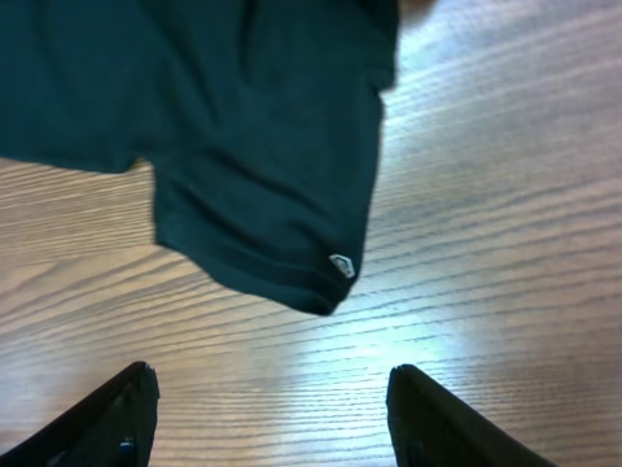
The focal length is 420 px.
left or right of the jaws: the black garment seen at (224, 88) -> Left.
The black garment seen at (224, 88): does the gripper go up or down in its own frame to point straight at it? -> Up.
